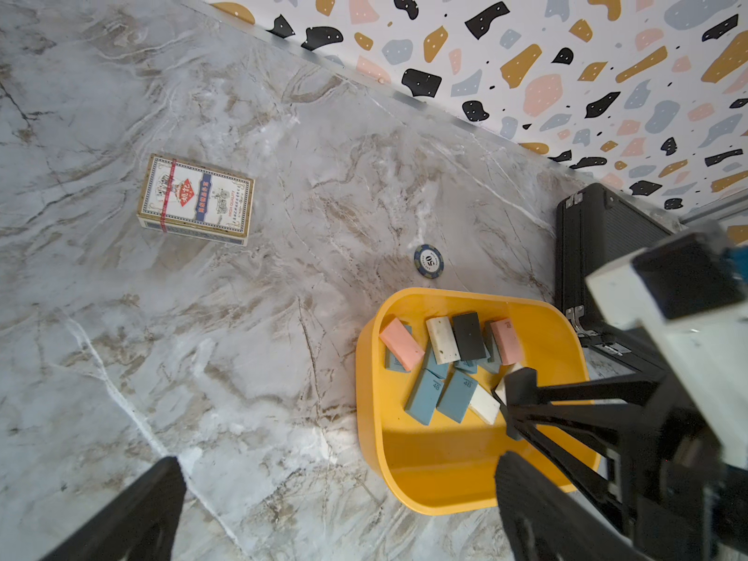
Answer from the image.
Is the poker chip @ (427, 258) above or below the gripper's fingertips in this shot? above
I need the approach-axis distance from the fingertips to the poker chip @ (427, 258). roughly 28.5 centimetres
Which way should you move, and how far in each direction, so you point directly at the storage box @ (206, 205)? left: 11.8 centimetres; up: 2.6 centimetres
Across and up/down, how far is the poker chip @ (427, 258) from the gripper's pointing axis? right: 10.3 centimetres; down: 4.7 centimetres
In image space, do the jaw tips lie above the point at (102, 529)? yes
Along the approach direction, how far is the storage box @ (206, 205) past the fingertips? roughly 21.8 centimetres
